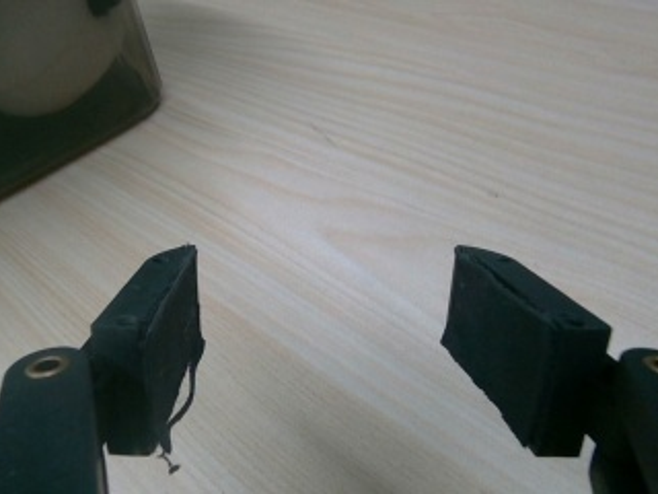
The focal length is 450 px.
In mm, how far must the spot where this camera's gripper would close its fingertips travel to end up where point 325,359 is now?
63

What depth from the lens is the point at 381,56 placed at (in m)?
0.278

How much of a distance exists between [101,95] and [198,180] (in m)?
0.073

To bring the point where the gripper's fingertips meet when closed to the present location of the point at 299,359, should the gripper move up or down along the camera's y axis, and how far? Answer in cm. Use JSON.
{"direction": "down", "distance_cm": 3.5}

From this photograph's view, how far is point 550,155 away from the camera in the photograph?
0.217 metres

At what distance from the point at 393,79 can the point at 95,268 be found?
192 millimetres

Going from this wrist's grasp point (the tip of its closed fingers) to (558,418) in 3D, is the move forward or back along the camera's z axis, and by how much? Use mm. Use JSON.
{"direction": "back", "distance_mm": 38}

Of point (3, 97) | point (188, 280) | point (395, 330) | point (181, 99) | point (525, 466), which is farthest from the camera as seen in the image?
point (181, 99)

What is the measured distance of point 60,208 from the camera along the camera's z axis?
222mm

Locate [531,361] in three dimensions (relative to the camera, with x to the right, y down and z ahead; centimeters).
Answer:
(3.3, 1.9, 7.6)

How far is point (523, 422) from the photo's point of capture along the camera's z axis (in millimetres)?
78

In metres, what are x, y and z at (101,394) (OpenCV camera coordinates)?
(-0.035, 0.023, 0.066)

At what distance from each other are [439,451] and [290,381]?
0.053m

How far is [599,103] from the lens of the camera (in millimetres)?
236

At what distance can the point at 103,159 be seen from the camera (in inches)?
9.54

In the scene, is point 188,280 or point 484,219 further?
point 484,219

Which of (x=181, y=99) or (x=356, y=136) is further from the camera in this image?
(x=181, y=99)

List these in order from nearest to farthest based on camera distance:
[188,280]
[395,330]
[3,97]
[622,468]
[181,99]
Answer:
[622,468], [188,280], [395,330], [3,97], [181,99]

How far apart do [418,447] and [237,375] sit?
0.219ft

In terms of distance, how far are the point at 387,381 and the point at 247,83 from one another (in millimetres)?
202

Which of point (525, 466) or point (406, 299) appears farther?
point (406, 299)

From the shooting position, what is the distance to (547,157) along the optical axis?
0.711 feet

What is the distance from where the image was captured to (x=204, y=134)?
0.814 ft

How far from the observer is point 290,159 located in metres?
0.230

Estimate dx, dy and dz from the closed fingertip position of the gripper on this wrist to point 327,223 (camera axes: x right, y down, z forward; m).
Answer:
(0.001, -0.017, 0.090)

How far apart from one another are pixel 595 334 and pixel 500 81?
218 mm

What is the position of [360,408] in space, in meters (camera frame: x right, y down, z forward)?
(0.011, 0.055, 0.154)
